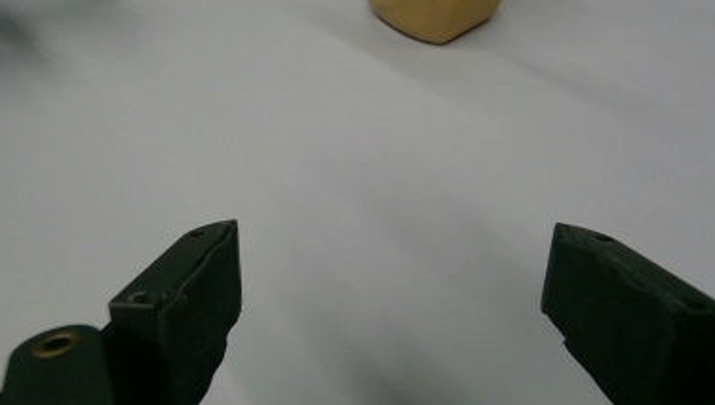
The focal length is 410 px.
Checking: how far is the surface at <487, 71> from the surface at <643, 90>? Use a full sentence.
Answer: Measured point to point, the surface at <487, 71> and the surface at <643, 90> are 75 mm apart.
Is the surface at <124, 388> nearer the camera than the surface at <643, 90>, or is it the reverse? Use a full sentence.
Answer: Between the surface at <643, 90> and the surface at <124, 388>, the nearer to the camera turns out to be the surface at <124, 388>.
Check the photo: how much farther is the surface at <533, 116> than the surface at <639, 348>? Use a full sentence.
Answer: In this image, the surface at <533, 116> is behind the surface at <639, 348> by roughly 132 mm.
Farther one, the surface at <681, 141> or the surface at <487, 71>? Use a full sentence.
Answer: Of the surface at <681, 141> and the surface at <487, 71>, the more distant from the viewpoint is the surface at <487, 71>.
